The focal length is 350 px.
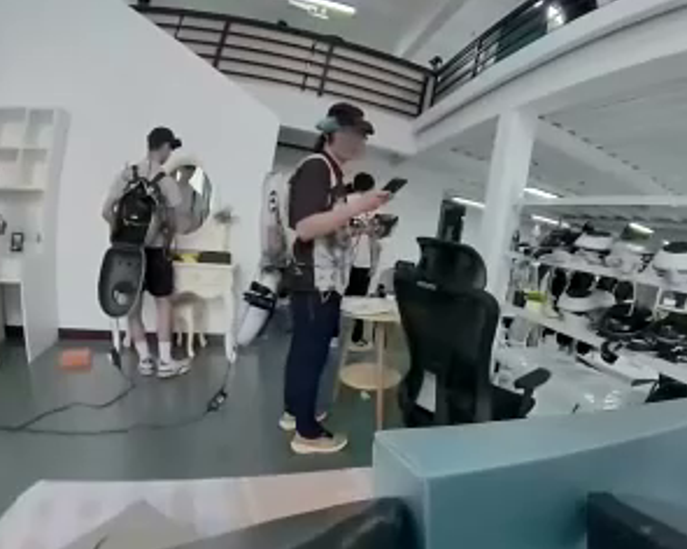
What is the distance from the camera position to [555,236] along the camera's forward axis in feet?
6.962

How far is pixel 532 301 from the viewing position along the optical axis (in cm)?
231.5

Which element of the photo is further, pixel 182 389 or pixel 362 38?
pixel 362 38

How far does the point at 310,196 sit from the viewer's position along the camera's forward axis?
1651mm

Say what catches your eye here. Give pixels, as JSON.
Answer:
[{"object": "teal box", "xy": [548, 526]}]

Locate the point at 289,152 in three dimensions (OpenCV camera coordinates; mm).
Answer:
(-821, -1744, 5355)

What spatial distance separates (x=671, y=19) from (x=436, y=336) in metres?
2.078

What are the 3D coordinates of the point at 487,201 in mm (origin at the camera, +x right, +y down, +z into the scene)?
(1152, -647, 2769)

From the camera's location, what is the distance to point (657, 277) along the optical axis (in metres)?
1.224

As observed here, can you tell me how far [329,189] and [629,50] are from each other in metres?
1.856

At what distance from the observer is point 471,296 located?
1.070 meters

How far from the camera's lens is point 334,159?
5.775 feet

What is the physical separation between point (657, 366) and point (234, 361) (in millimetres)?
3028

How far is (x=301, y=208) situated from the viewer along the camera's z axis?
1653mm

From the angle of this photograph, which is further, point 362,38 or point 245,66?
point 362,38

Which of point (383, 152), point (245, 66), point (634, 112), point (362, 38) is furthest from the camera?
point (362, 38)

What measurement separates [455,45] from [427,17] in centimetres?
73.6

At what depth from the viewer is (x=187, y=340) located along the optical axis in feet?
9.876
